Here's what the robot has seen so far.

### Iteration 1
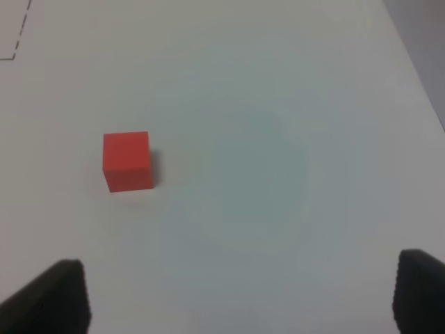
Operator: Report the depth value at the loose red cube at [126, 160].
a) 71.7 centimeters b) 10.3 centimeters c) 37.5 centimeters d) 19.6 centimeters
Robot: c
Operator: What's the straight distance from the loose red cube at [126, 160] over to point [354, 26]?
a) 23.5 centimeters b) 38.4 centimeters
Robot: b

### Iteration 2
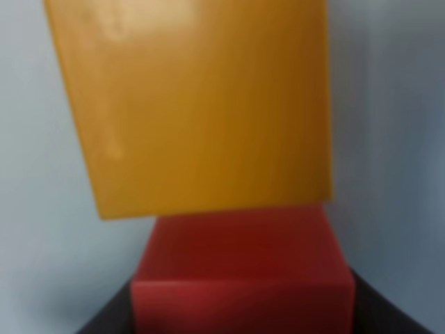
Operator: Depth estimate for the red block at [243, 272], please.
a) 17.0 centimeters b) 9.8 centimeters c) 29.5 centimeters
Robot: b
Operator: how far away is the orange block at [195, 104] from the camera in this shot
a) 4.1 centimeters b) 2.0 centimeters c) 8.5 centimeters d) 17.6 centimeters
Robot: c
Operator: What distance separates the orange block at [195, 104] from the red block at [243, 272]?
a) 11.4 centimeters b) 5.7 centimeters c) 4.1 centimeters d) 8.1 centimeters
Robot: c
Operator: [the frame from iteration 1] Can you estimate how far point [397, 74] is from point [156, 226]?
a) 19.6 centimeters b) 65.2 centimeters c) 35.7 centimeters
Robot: c
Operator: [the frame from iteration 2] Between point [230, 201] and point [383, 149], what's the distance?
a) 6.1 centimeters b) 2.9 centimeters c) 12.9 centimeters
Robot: a
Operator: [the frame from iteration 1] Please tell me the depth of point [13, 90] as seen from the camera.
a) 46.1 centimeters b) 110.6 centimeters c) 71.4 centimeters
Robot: a
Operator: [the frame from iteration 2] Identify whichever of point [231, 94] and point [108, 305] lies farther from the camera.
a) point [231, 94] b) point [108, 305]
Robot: b
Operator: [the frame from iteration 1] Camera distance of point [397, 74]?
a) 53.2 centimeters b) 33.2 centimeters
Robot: a
